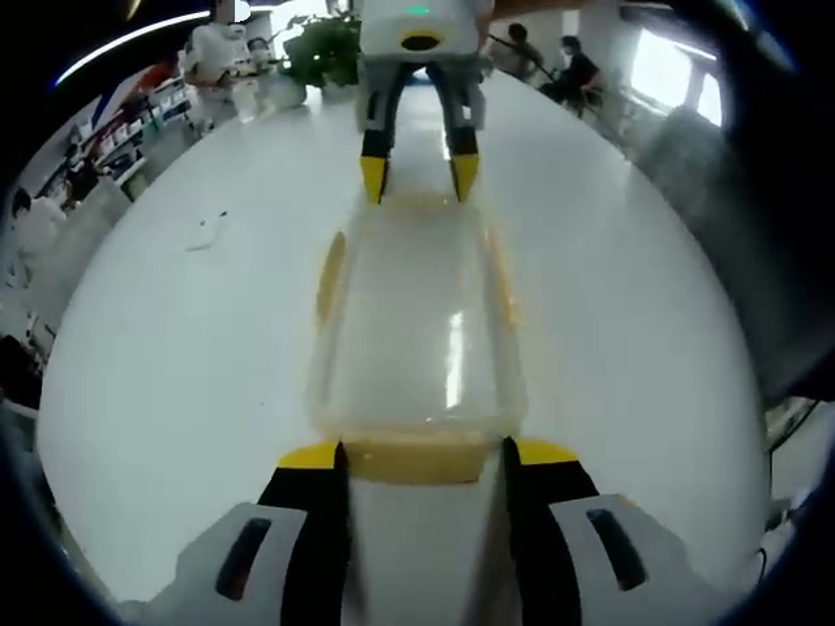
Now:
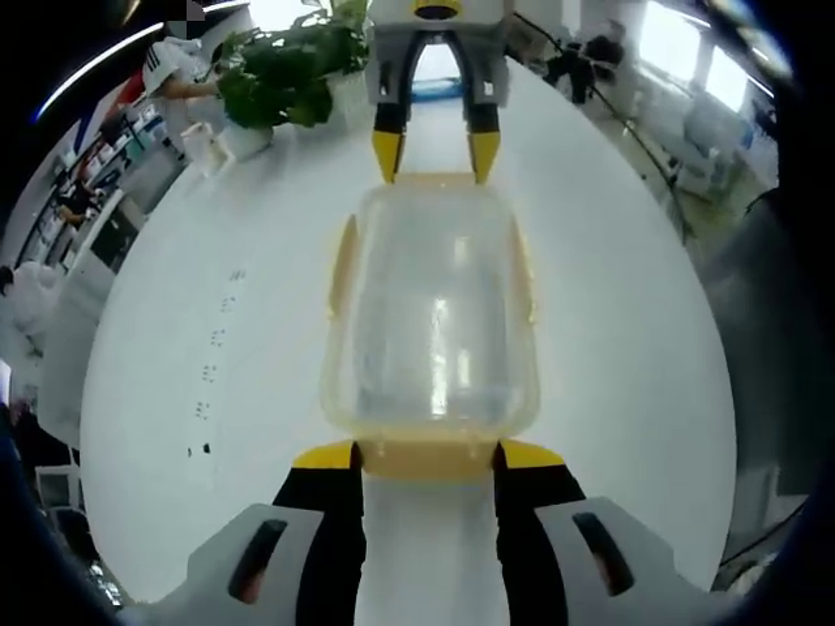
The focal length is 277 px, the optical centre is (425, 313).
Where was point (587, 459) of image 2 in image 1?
[546, 198]
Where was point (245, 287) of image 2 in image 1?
[289, 147]
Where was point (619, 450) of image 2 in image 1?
[573, 201]
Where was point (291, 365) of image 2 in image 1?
[321, 162]
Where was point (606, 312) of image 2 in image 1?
[546, 152]
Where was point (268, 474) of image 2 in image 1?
[278, 209]
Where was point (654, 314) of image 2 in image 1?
[588, 162]
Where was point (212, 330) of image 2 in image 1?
[254, 167]
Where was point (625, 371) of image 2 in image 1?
[566, 172]
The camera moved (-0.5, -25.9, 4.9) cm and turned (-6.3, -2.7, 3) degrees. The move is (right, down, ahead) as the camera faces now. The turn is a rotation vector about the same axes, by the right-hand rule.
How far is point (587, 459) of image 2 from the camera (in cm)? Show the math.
Same point in image 1: (546, 198)
Lens distortion: too large to triangulate
Depth ~ 16.8 cm
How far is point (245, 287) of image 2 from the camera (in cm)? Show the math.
Same point in image 1: (289, 147)
Lens distortion: too large to triangulate
Depth ~ 27.4 cm
